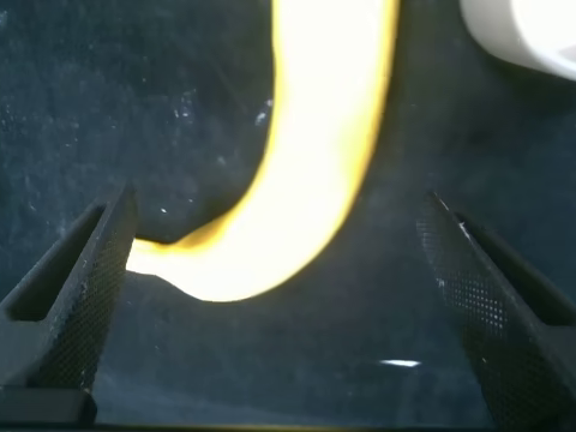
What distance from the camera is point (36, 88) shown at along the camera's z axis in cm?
13.4

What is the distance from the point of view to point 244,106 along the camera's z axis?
0.455 ft

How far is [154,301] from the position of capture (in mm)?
185

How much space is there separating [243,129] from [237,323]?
0.324ft

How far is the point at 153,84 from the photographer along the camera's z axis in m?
0.13

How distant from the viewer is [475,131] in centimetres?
14.7

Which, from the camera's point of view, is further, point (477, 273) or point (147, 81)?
point (147, 81)

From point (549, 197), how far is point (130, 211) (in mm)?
156

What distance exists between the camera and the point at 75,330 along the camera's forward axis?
0.08 metres

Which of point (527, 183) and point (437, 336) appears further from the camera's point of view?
point (437, 336)

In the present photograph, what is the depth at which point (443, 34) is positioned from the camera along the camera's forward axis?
0.13 metres

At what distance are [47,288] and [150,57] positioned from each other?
0.09 metres

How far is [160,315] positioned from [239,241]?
0.08 metres

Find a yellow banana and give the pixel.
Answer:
(317,156)

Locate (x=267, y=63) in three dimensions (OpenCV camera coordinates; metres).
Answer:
(-0.007, -0.051, 0.131)

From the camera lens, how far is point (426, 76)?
5.35 inches

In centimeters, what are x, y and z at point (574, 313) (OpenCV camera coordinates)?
(5.9, 2.0, 8.6)

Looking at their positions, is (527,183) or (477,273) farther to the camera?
(527,183)
